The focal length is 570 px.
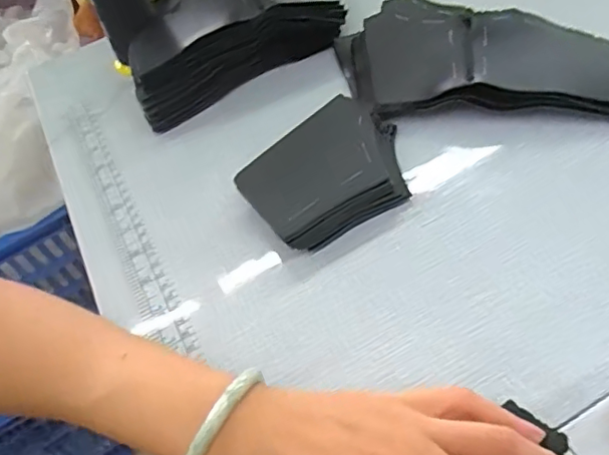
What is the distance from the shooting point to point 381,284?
346 millimetres

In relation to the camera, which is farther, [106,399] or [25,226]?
[25,226]

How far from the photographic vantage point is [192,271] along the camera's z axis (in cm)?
37.2

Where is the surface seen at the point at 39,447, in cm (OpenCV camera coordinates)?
(-41.9, 34.5, 91.5)

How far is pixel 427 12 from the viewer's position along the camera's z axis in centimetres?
44.9

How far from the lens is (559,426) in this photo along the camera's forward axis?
28.0 centimetres

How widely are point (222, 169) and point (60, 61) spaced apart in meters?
0.310

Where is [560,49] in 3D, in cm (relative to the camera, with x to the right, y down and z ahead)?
(17.7, -12.4, 39.3)

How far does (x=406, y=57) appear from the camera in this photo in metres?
0.420

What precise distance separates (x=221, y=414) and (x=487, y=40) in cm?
31.8

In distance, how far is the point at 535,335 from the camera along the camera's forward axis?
0.313 m

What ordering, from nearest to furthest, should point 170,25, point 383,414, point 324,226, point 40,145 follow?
point 383,414
point 324,226
point 170,25
point 40,145

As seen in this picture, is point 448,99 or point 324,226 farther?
point 448,99

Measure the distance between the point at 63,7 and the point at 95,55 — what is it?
225 millimetres

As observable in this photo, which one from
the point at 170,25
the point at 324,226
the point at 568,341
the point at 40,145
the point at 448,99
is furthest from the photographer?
the point at 40,145

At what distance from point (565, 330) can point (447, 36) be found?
22.7 cm

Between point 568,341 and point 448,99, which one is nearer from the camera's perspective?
point 568,341

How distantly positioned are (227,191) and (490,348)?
0.196 m

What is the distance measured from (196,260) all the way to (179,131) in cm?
13.1

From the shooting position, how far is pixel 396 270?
13.76 inches

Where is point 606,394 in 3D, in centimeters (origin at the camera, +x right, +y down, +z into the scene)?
(14.4, 7.9, 28.6)

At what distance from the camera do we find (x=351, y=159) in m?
0.370

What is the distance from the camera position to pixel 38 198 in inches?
23.96
